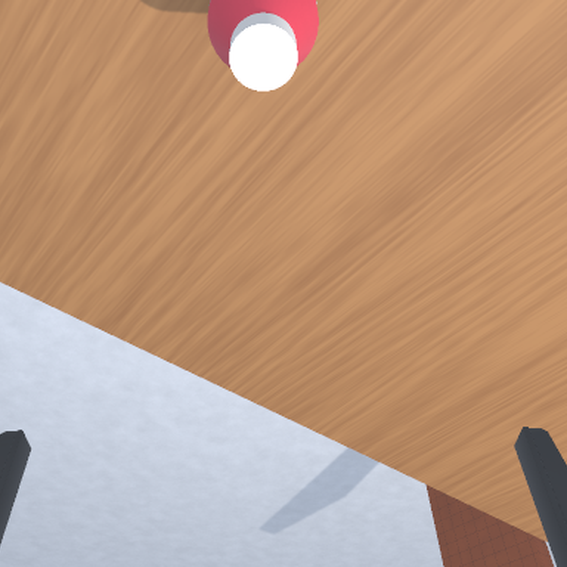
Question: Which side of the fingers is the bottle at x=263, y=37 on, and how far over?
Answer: 0.001m left

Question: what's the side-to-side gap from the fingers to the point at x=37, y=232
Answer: 0.184m left

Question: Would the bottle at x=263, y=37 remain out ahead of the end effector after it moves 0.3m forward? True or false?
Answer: False

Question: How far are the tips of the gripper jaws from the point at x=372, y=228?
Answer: 0.389m

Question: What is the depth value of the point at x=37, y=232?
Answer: 0.496m

